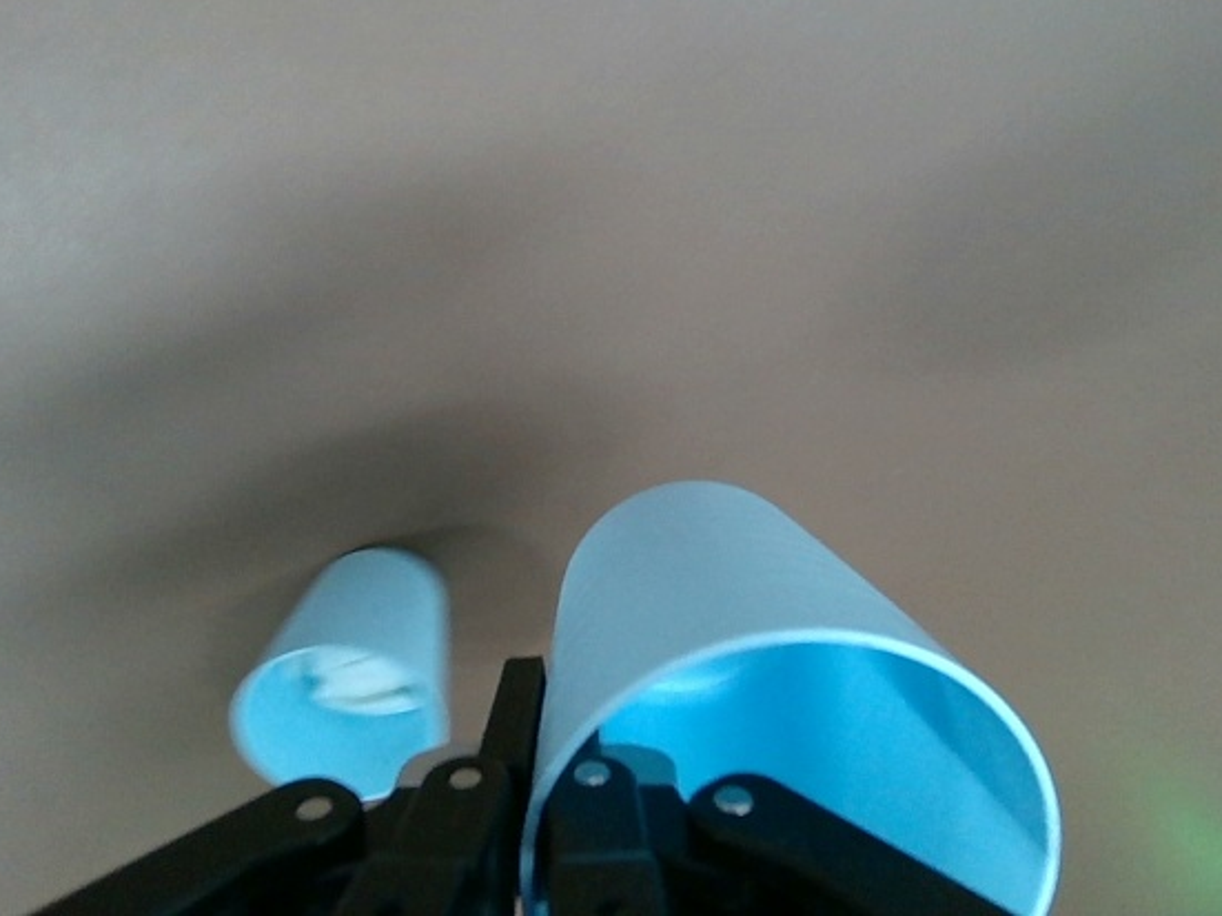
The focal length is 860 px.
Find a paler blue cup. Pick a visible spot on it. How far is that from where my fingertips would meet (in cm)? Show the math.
Where the fingertips would meet: pixel (552, 699), depth ≈ 16.4 cm
Paler blue cup: pixel (719, 644), depth ≈ 11.4 cm
Forward = object depth − fingertip depth = 11.4 − 16.4 = -5.0 cm
Right of the fingertips ≈ 2.5 cm
Down from the fingertips ≈ -2.6 cm
Straight-line distance = √(forward² + right² + down²) = √((-5.0)² + 2.5² + (-2.6)²) = 6.2 cm
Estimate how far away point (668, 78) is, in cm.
32.4
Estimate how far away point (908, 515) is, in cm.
40.0
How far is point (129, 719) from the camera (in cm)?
41.9
